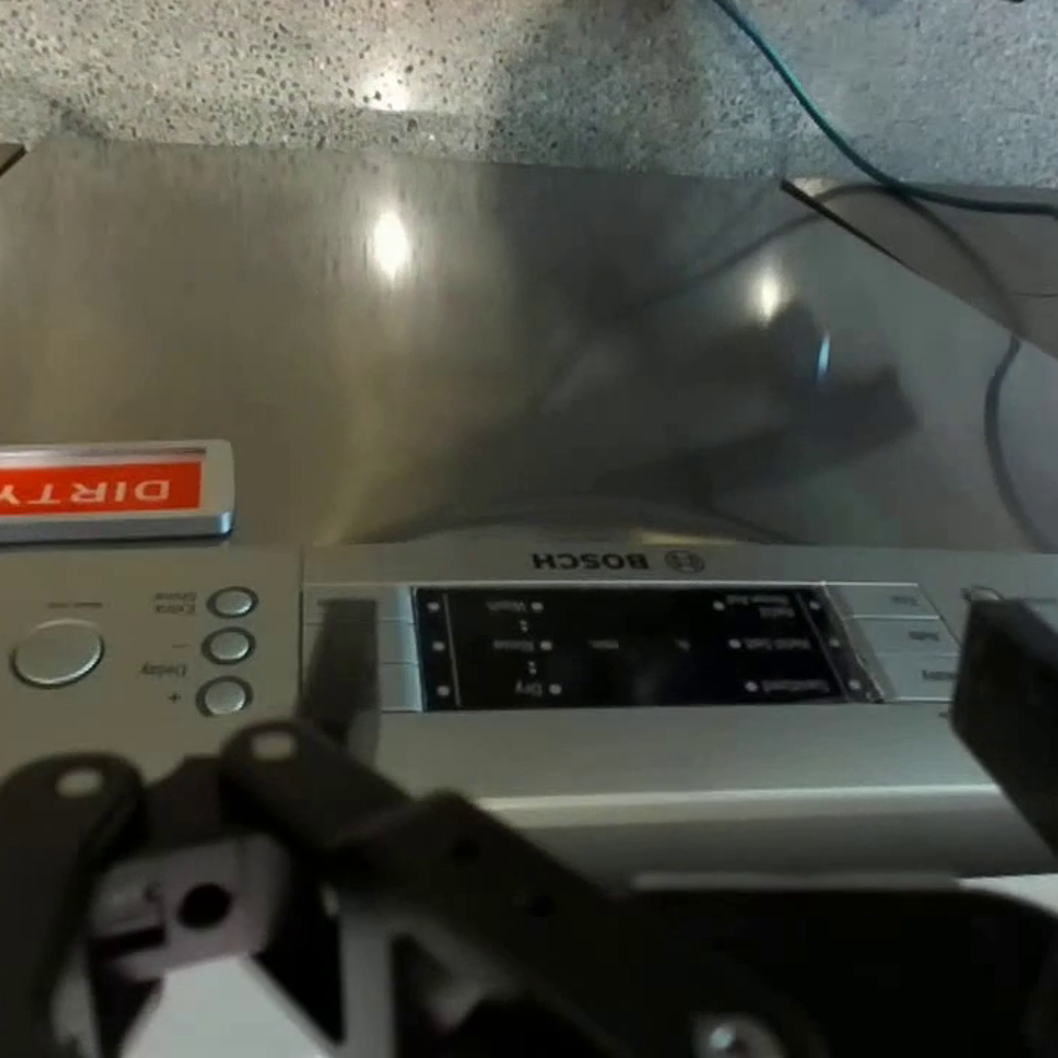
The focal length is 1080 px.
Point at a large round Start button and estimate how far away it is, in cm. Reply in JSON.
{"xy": [58, 653], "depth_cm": 26.6}
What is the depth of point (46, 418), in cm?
39.7
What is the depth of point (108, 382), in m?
0.43
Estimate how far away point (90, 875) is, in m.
0.09
